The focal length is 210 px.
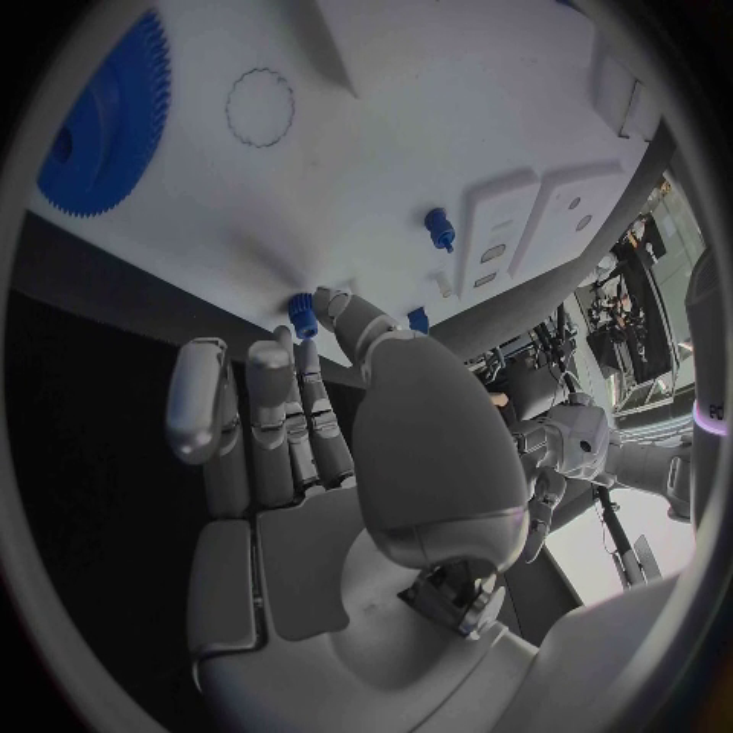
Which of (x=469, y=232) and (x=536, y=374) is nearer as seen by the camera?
(x=469, y=232)

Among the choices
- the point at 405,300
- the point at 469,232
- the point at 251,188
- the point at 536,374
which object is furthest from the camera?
the point at 536,374

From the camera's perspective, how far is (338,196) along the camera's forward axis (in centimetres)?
7.7

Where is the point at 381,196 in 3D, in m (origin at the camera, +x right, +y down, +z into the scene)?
(0.009, -0.063, 0.082)

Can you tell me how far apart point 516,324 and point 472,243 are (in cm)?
40.6

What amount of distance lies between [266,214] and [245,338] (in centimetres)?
9.6

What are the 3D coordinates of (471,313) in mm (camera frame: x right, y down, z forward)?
(159, -60, 267)

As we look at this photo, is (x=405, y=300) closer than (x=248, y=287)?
No

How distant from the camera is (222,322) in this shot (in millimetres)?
121

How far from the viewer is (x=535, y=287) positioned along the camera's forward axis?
9.74 inches

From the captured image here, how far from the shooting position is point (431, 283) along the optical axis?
0.161 meters

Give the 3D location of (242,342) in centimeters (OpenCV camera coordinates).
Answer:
(-9.7, -1.5, 15.2)

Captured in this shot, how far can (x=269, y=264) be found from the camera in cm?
9.6

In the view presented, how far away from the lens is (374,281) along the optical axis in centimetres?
13.9

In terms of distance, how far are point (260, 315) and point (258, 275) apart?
1.28 inches

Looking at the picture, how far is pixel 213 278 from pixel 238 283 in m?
0.015

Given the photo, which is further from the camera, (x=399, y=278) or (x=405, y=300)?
(x=405, y=300)

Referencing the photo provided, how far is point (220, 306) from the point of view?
4.13 inches

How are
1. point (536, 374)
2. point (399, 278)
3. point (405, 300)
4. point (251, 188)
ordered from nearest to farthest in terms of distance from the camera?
point (251, 188)
point (399, 278)
point (405, 300)
point (536, 374)

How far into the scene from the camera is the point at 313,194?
0.240ft

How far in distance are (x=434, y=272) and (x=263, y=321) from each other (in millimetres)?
131

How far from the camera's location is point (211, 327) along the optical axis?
0.393ft

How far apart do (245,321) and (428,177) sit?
131mm
